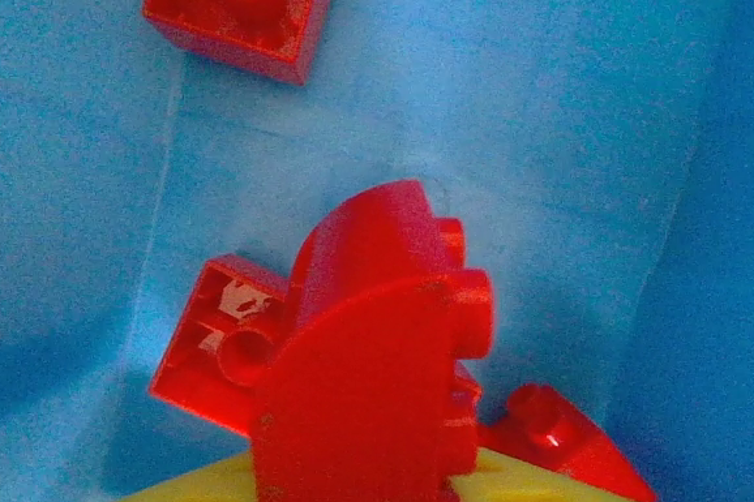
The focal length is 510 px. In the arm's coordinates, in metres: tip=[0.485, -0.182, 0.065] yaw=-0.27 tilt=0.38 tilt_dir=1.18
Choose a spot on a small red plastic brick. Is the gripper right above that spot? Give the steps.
Small red plastic brick: pixel (253, 16)
Where the gripper would land: (364, 469)
Gap right in the image ≈ -0.022 m
Gap up in the image ≈ 0.087 m
Image right, in the arm's axes = (cos(yaw), sin(yaw)) = (cos(-0.27), sin(-0.27)) = (0.964, -0.267)
Image up, in the arm's axes = (-sin(yaw), cos(yaw)) = (0.267, 0.964)
Move = gap right · image right + gap up · image up = -0.022 · (0.964, -0.267) + 0.087 · (0.267, 0.964) = (0.002, 0.090) m
Goal = tip + move = (0.485, -0.182) + (0.002, 0.090) = (0.487, -0.092) m
Length of the move = √(0.002² + 0.090²) = 0.090 m
Lined up (within 0.02 m)? 0.090 ≥ 0.02, so no
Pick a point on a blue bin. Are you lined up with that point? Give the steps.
Blue bin: pixel (575, 110)
Where the gripper would land: (364, 469)
Gap right in the image ≈ 0.053 m
Gap up in the image ≈ 0.073 m
Image right, in the arm's axes = (cos(yaw), sin(yaw)) = (cos(-0.27), sin(-0.27)) = (0.964, -0.267)
Image up, in the arm's axes = (-sin(yaw), cos(yaw)) = (0.267, 0.964)
Move = gap right · image right + gap up · image up = 0.053 · (0.964, -0.267) + 0.073 · (0.267, 0.964) = (0.071, 0.056) m
Goal = tip + move = (0.485, -0.182) + (0.071, 0.056) = (0.556, -0.126) m
Length of the move = √(0.071² + 0.056²) = 0.090 m
Lined up (within 0.02 m)? 0.090 ≥ 0.02, so no
